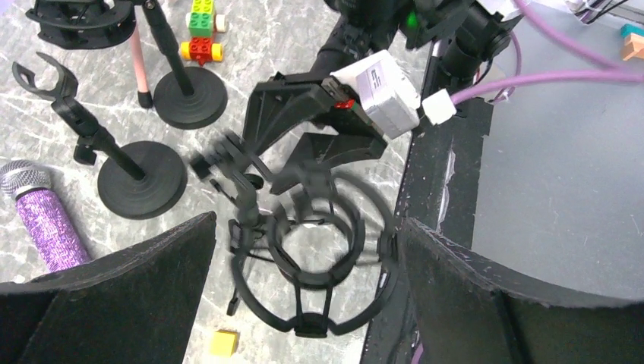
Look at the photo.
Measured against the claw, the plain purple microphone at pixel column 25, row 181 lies left.
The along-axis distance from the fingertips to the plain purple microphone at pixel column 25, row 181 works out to 172 millimeters.
